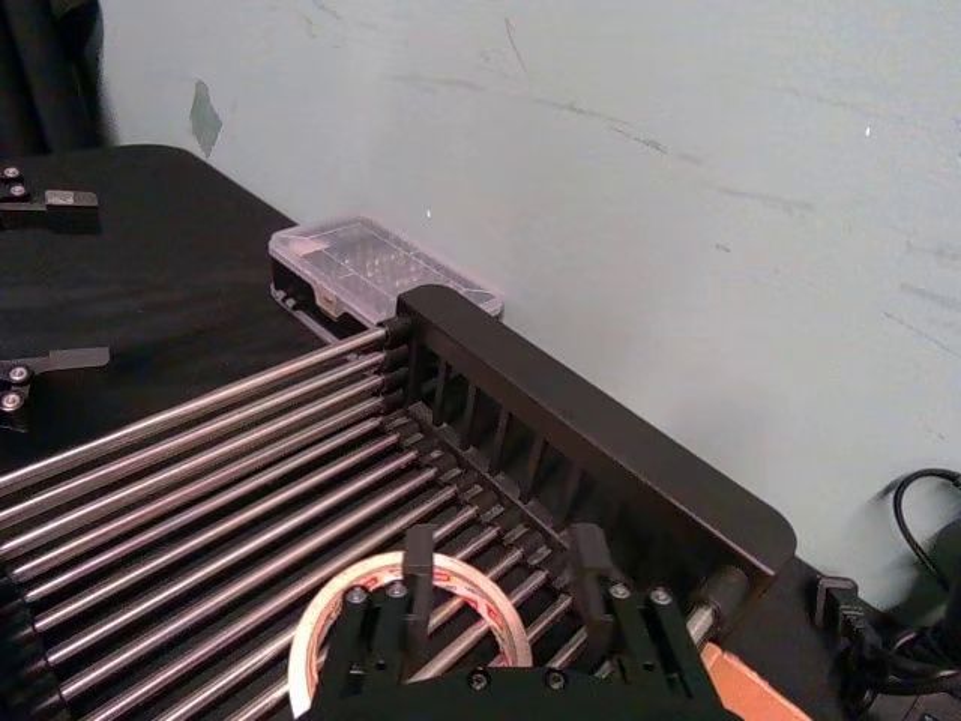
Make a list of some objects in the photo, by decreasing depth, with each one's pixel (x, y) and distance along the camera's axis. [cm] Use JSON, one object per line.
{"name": "clear plastic organizer box", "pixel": [359, 268], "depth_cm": 41.1}
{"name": "black metal roller rack", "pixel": [165, 565], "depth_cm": 25.7}

